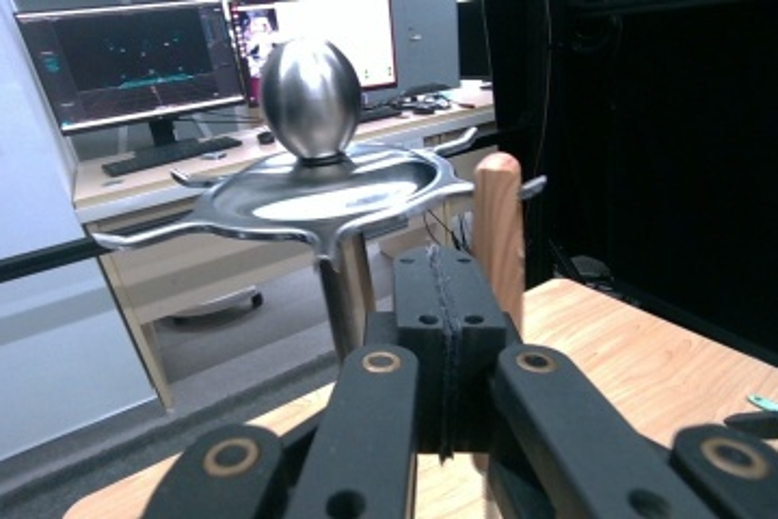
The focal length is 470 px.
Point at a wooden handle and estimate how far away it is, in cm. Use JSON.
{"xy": [498, 251], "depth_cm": 13.9}
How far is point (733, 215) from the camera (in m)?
1.25
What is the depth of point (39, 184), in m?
1.15
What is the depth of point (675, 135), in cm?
131.7
